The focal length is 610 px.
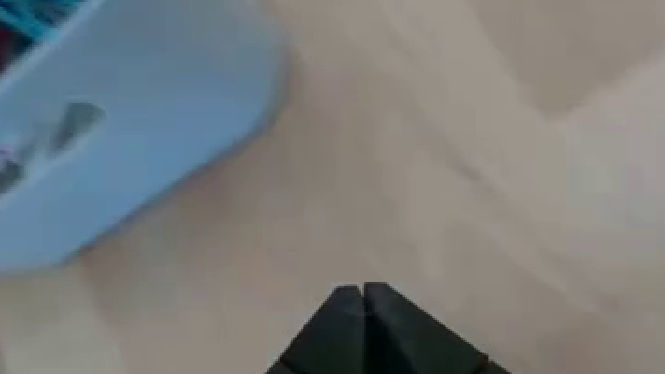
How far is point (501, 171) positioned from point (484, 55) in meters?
0.03

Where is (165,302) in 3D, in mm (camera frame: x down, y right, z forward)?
(36, -52, 185)

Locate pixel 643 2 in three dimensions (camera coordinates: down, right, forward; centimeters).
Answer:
(-4.5, 7.7, 15.4)

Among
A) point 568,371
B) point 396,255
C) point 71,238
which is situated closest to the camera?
point 568,371

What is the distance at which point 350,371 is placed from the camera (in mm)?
71

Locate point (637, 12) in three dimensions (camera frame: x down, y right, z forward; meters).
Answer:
(-0.043, 0.075, 0.154)

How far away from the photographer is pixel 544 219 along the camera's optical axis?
15.1 centimetres

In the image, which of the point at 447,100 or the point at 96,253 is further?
the point at 96,253

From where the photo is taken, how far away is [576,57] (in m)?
0.16

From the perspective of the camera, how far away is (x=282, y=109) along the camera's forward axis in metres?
0.18

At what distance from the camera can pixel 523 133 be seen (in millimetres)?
158

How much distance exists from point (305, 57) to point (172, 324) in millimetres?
91

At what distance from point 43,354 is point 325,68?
0.13 m

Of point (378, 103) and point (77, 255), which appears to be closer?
point (378, 103)

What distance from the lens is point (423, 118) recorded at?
0.552 feet

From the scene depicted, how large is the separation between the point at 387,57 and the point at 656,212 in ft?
0.26

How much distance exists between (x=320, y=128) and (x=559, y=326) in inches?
3.29

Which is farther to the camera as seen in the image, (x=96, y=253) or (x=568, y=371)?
(x=96, y=253)

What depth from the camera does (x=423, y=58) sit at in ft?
0.56

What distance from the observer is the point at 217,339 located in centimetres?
17.5

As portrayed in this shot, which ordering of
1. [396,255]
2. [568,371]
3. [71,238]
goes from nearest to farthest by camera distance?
[568,371] → [396,255] → [71,238]

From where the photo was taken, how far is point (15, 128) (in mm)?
124
